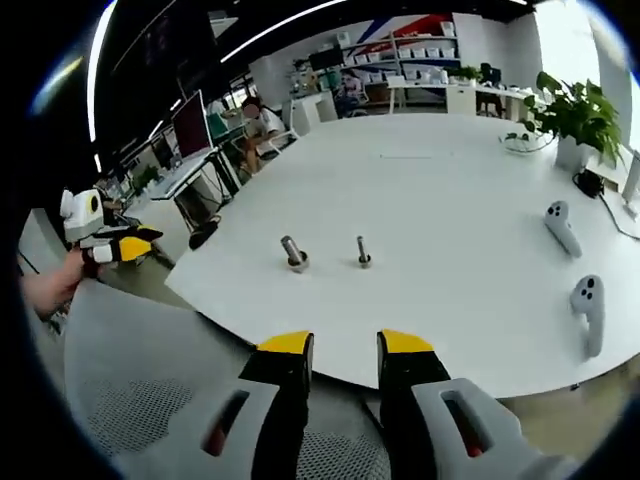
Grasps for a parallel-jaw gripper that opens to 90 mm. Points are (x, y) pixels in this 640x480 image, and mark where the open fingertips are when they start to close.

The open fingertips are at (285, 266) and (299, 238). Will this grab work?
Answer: Yes

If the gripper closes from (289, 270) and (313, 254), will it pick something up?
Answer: No

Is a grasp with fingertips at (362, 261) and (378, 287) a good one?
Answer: No

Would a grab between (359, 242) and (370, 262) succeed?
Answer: Yes

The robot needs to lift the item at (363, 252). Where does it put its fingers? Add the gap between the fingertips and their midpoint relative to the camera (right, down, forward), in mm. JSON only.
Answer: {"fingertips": [[353, 257], [373, 248]], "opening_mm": 35, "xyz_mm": [39, 20, 319]}

